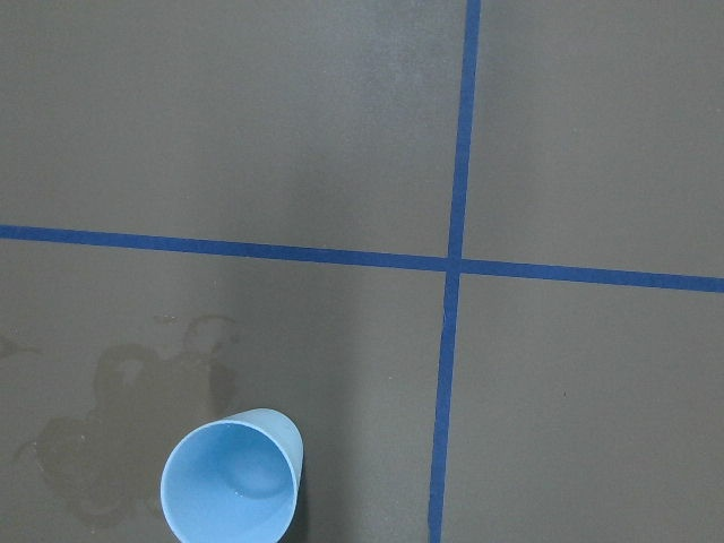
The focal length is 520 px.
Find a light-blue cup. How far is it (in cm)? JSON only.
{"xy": [232, 482], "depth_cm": 35.8}
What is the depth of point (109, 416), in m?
0.38
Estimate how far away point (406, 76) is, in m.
0.38
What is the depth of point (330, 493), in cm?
36.9
